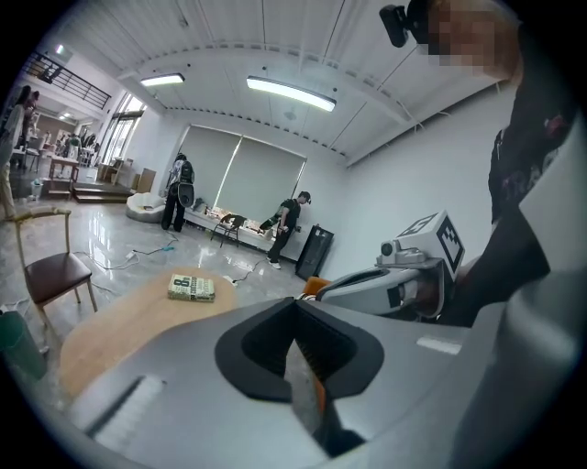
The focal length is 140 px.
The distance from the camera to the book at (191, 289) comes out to 0.64 m.
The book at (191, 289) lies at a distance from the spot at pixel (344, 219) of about 2.74 m.
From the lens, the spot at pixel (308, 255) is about 2.69 m away.
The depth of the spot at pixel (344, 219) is 2.77 m.
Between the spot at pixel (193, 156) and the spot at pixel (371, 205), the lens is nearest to the spot at pixel (371, 205).
